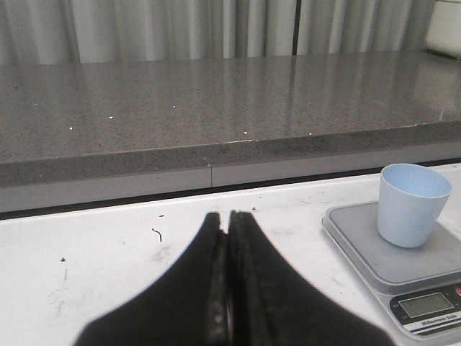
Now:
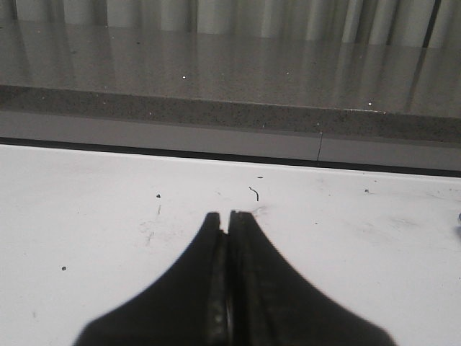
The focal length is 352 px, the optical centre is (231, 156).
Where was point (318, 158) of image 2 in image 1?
[211, 184]
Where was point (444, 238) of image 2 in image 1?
[313, 241]
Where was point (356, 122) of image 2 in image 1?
[236, 151]
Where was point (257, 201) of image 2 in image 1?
[160, 242]
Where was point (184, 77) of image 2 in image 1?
[71, 128]
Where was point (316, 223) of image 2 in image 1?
hidden
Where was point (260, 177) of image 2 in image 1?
[161, 216]
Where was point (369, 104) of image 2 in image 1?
[246, 133]
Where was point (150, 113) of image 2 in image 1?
[41, 175]
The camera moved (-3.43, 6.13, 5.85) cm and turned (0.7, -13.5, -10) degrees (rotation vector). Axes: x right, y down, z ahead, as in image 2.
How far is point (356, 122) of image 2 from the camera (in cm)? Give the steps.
Match in image 1: (236, 151)
Lens distortion: small
With the camera's turn undone = (236, 151) rotated by (-0.7, 13.5, 10) degrees = (321, 164)
Parallax in y = 164 − 122 = 42 px
Pixels from centre = 164 − 156 = 8 px
Depth = (focal length × move down − pixels from centre × move ahead) / parallax = (352 × 6.13 − 8 × 5.85) / 42 = (2157.76 − 46.8) / 42 = 2110.96 / 42 = 50.3 cm
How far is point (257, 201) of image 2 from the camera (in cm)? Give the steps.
Match in image 1: (160, 242)
Lens distortion: small
With the camera's turn undone = (160, 242) rotated by (-0.7, 13.5, 10) degrees = (230, 238)
Parallax in y = 238 − 201 = 37 px
Pixels from centre = 238 − 156 = 82 px
Depth = (focal length × move down − pixels from centre × move ahead) / parallax = (352 × 6.13 − 82 × 5.85) / 37 = (2157.76 − 479.7) / 37 = 1678.06 / 37 = 45.4 cm
